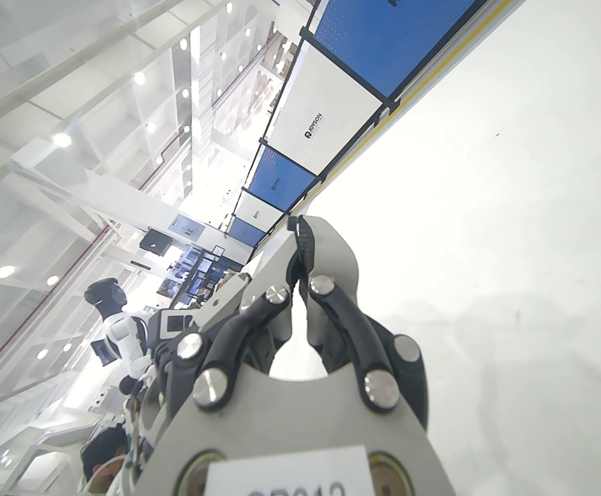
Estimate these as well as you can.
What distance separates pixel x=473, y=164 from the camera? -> Pixel x=473, y=164 sits about 21.4cm away.
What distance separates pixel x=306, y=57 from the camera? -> Pixel x=306, y=57 sits about 192.0cm away.
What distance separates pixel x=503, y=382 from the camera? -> Pixel x=503, y=382 sits about 13.0cm away.
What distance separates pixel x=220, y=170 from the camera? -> Pixel x=220, y=170 sits about 658.5cm away.
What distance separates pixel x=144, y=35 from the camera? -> Pixel x=144, y=35 sits about 438.1cm away.
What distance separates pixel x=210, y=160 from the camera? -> Pixel x=210, y=160 sits about 653.9cm away.
